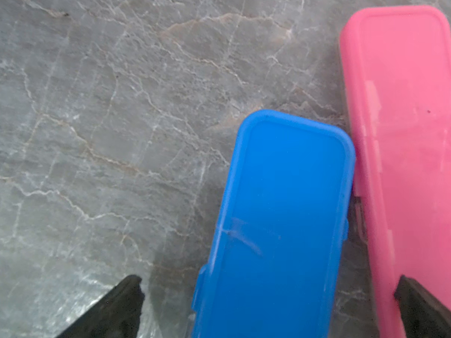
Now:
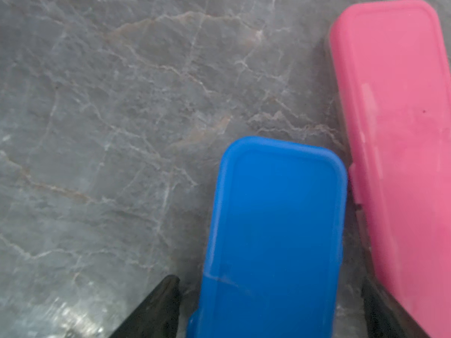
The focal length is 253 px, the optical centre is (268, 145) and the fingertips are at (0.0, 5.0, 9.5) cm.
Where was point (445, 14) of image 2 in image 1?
out of view
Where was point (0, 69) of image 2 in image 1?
[75, 61]
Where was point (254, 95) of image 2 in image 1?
[282, 87]
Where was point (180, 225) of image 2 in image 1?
[213, 200]
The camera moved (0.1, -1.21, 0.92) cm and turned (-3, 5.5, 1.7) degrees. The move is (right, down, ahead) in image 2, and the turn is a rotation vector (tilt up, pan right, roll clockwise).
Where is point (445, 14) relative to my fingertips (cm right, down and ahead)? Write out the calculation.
In image 1: out of view, so can't triangulate
Depth ≈ 13.0 cm
Right of the camera ≈ 9.1 cm
Down from the camera ≈ -6.4 cm
From the fingertips = (right, down, depth) - fingertips = (9.1, -6.4, 13.0) - (0.0, 5.0, 9.5) = (9.1, -11.4, 3.5) cm
Between the fingers? no
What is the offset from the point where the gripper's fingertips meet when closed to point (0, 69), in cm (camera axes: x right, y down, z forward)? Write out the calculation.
In image 1: (75, 61)
Lens distortion: small
With the camera's turn undone = (75, 61) rotated by (3, -5.5, -1.7) degrees = (26, 45)
Parallax in x = 26 - 0 = 26 px
Pixels from centre = 26 - 268 = -242 px
Depth = (focal length · move right - pixels from centre · move ahead) / parallax = (253 · 0.1 - (-242) · 0.92) / 26 = (25.3 - (-222.64)) / 26 = 247.94 / 26 = 9.5 cm
Right of the camera ≈ -10.2 cm
Down from the camera ≈ -2.7 cm
From the fingertips = (right, down, depth) - fingertips = (-10.2, -2.7, 9.5) - (0.0, 5.0, 9.5) = (-10.2, -7.7, 0.0) cm
Between the fingers? no
